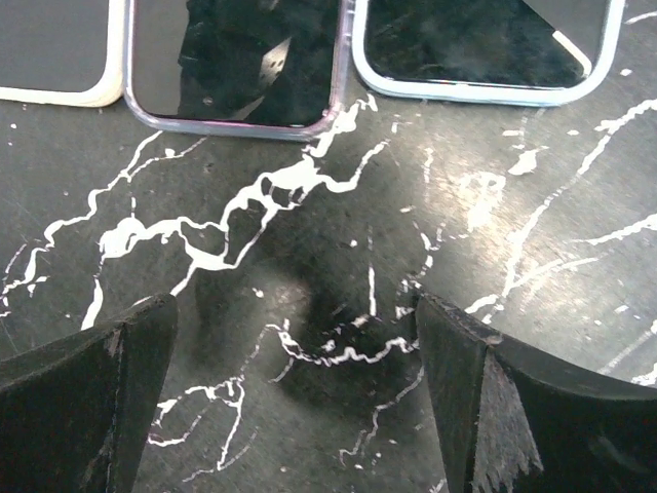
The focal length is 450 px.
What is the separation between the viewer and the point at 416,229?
15.5 centimetres

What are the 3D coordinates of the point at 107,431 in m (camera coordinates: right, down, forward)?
(-0.049, 0.041, 0.097)

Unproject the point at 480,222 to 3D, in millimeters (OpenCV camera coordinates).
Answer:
(52, -8, 152)

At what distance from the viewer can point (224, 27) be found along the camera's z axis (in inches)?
5.65

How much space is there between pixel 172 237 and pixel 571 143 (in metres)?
0.142

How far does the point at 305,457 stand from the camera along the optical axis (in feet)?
0.559

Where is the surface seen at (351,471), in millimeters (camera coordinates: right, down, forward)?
(9, 86, 169)

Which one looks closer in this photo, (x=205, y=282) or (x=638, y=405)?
(x=638, y=405)

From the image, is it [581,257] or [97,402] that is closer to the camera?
[97,402]

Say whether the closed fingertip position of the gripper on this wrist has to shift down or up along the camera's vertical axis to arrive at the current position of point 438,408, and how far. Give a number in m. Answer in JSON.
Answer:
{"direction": "down", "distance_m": 0.026}

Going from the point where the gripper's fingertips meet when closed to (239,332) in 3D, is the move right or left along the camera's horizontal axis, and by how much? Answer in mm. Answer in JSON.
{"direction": "left", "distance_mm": 22}

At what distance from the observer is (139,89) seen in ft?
0.491

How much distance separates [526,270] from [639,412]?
0.348 feet

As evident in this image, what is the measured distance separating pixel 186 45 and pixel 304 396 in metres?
0.131

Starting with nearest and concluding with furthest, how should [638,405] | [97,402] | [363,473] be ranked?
[638,405], [97,402], [363,473]

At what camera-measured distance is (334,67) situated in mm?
141

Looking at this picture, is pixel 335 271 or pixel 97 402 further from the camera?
pixel 335 271

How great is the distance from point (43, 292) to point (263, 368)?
0.312 ft

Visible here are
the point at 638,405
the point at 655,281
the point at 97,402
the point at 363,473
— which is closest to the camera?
the point at 638,405

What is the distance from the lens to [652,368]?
15.1 centimetres

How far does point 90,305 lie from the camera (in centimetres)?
17.4

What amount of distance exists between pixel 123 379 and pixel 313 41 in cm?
11.2

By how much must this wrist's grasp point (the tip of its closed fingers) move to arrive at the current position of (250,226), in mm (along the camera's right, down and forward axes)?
(-17, -26, 13)

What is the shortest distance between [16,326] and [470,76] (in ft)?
0.646

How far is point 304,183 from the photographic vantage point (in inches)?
6.21

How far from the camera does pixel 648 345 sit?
0.150 metres

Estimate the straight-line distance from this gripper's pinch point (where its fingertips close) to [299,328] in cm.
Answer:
1.9
